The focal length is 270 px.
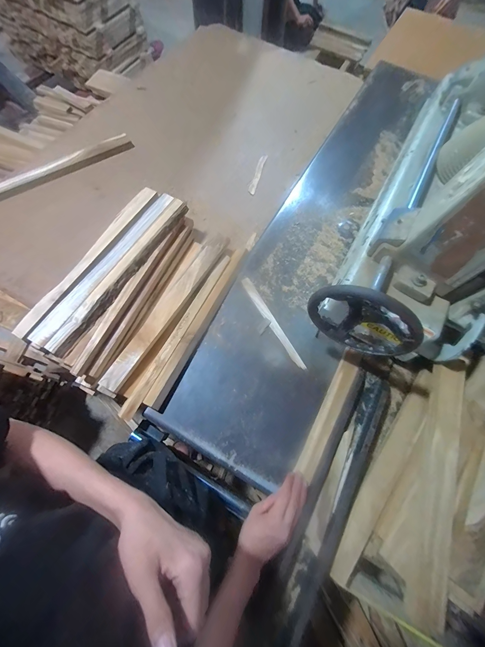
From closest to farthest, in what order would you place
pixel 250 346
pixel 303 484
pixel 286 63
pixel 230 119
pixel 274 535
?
pixel 274 535, pixel 303 484, pixel 250 346, pixel 230 119, pixel 286 63

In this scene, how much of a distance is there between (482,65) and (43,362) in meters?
1.95

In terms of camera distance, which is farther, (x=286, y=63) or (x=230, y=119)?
(x=286, y=63)

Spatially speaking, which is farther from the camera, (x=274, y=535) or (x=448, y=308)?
(x=448, y=308)

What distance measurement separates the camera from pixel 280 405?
63.7 centimetres

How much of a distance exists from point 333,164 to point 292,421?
848 mm

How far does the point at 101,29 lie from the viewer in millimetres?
1742

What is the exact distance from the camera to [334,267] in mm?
769

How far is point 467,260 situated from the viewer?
18.14 inches

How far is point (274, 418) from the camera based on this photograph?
62.7 centimetres

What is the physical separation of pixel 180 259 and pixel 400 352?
571 millimetres

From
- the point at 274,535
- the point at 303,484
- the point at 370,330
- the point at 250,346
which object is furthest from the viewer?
the point at 250,346

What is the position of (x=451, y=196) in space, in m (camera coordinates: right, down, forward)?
(0.324, -0.197, 0.426)

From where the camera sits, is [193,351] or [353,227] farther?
[353,227]

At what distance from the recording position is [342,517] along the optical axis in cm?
51.9

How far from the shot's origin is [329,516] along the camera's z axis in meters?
0.53

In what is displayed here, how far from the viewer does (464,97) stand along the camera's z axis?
0.73 metres

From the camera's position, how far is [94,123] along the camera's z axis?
0.94 m

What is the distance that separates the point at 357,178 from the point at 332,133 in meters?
0.23

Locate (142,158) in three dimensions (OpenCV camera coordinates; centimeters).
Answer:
(-33.8, -55.5, 92.7)

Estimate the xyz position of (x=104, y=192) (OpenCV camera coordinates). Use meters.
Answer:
(-0.436, -0.415, 0.869)

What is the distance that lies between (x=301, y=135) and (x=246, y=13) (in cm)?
99.7

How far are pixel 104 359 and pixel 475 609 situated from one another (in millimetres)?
837
